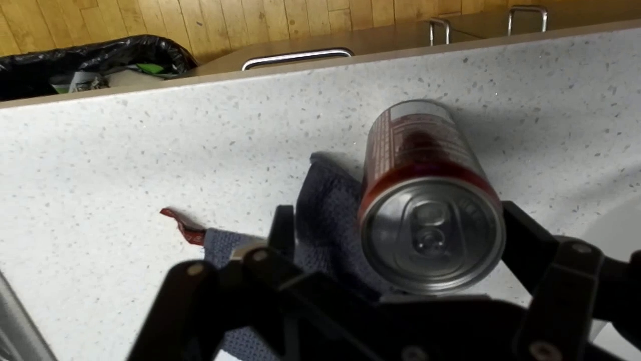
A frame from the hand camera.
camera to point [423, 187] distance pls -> About 12.9 centimeters
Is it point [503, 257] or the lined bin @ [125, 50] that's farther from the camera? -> The lined bin @ [125, 50]
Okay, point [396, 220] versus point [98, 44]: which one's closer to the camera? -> Point [396, 220]
